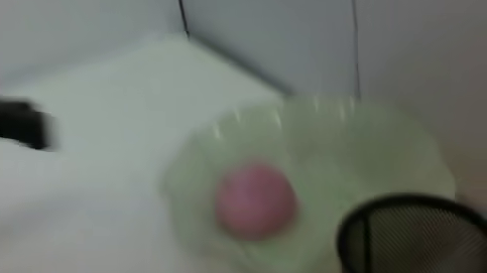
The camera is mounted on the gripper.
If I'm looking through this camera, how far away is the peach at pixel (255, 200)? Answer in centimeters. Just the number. 47.2
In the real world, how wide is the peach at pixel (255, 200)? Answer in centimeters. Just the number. 6.3
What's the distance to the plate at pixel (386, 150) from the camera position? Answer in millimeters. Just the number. 504
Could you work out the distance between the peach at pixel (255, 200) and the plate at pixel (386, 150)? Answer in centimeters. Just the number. 12.2
